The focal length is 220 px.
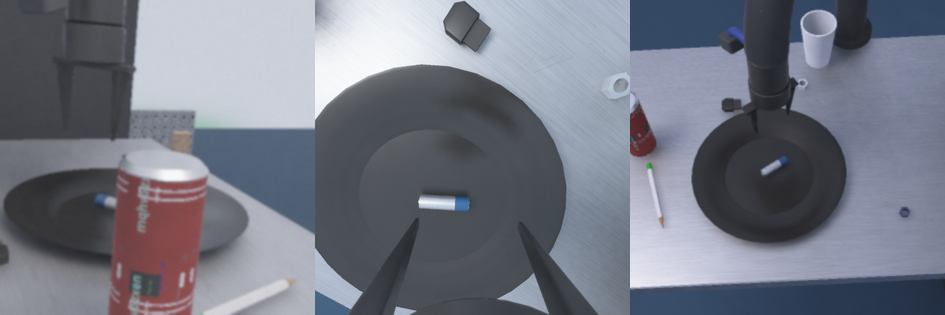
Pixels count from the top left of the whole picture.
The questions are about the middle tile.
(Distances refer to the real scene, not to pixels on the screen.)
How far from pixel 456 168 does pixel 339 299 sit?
23.2 cm

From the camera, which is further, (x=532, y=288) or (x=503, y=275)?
(x=532, y=288)

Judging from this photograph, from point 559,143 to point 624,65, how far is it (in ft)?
0.285

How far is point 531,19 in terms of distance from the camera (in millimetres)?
189

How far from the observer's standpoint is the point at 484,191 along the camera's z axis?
0.742 feet

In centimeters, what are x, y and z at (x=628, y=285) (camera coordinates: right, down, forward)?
(18.4, 15.2, 27.2)

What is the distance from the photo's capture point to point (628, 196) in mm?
239

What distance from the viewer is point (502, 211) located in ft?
0.766

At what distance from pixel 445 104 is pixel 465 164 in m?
0.061

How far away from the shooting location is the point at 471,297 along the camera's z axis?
9.78 inches

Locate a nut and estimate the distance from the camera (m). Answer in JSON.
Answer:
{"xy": [623, 87], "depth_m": 0.204}

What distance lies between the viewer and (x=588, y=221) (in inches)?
9.67

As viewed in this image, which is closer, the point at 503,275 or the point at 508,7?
the point at 508,7

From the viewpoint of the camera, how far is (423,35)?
18.8 cm

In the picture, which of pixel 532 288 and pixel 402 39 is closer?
pixel 402 39

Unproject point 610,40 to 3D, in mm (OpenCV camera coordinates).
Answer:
(120, -102, 197)

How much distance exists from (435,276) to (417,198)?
0.099 metres

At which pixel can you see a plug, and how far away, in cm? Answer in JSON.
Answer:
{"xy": [465, 26], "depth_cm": 17.7}

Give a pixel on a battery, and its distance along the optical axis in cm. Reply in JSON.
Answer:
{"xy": [444, 202], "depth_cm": 21.3}

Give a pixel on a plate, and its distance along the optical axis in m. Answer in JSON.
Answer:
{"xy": [430, 153], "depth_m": 0.213}

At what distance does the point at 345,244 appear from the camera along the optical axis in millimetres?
227
